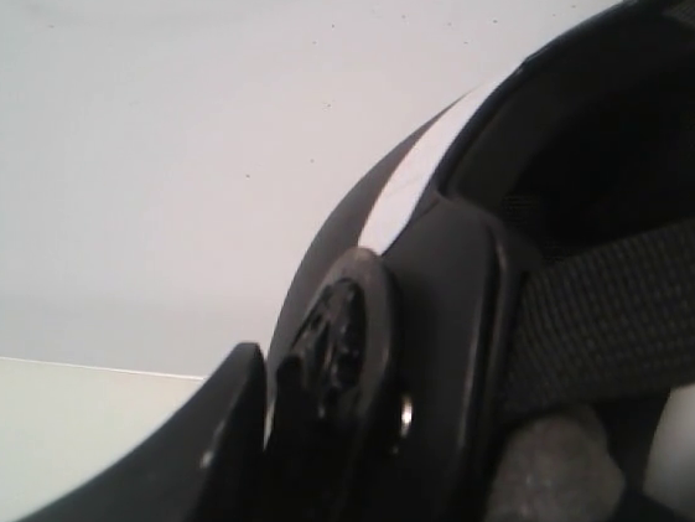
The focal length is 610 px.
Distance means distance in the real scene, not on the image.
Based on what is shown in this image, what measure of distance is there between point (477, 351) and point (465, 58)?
0.435m

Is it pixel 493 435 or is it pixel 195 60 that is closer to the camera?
pixel 493 435

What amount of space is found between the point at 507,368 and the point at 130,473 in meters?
0.047

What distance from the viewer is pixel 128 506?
68mm

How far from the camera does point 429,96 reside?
49.6 centimetres

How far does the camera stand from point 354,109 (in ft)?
1.723

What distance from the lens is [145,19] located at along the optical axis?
1.760 feet

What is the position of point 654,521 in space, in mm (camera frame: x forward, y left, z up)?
(65, -32, -27)

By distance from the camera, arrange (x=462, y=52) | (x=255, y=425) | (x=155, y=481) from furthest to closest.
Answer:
(x=462, y=52)
(x=255, y=425)
(x=155, y=481)

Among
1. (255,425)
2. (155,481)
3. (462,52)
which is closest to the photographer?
(155,481)

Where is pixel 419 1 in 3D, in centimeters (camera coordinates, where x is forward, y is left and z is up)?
(45.2, -5.4, 19.6)

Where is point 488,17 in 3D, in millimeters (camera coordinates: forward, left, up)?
(447, -105, 181)

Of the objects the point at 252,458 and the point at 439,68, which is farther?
the point at 439,68

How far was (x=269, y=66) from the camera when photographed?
52.8cm

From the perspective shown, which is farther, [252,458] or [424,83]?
[424,83]

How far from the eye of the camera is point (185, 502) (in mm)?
69

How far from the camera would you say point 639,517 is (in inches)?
2.58

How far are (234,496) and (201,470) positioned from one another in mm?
17

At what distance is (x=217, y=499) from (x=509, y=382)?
1.57 inches

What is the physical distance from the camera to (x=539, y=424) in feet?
0.244

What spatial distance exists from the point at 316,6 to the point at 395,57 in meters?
0.074

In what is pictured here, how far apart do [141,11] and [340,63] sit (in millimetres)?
185

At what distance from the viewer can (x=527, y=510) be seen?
71 millimetres
